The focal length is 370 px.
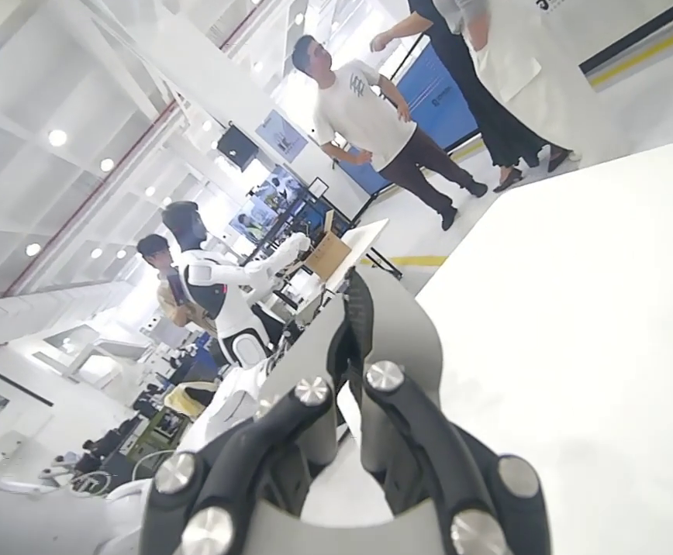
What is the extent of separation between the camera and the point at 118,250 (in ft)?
18.313

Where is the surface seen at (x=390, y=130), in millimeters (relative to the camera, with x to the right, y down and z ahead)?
(368, -923, 2264)

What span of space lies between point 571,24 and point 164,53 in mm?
3934

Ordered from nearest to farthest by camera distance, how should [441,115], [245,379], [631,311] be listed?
[631,311] → [245,379] → [441,115]

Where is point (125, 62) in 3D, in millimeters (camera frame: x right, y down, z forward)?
(-2365, -2440, 4275)

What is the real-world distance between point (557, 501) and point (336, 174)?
4.986 m

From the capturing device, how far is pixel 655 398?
253mm

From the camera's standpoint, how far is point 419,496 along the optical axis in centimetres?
6.8

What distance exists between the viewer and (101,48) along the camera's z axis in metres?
3.878

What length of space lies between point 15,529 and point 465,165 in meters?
3.501

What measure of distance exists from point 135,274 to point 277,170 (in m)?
2.835

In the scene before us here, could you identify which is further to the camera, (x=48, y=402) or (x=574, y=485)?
(x=48, y=402)

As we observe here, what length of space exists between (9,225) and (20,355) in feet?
5.838

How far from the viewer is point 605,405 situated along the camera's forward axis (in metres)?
0.280

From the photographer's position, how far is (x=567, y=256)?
1.477 feet

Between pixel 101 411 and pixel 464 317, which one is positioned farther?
pixel 101 411

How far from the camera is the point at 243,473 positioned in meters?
0.065

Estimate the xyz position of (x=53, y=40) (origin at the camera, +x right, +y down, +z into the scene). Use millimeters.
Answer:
(-2510, -2110, 3396)

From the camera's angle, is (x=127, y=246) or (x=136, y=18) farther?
(x=127, y=246)

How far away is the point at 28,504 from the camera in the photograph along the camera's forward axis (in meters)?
0.448

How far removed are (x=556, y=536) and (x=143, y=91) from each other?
5.944m

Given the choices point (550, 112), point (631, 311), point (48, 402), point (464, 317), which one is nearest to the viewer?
point (631, 311)

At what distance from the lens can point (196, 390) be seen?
8.840 feet
